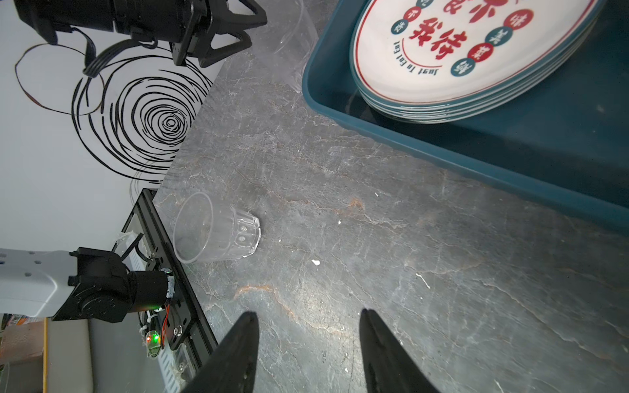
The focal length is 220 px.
The in-plane displacement between the gripper axis and the plastic bin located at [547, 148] amounts to 19.5 centimeters to the right and 3.9 centimeters up.
The approach-axis offset between the TCP and the plastic bin is 11.0 centimeters.
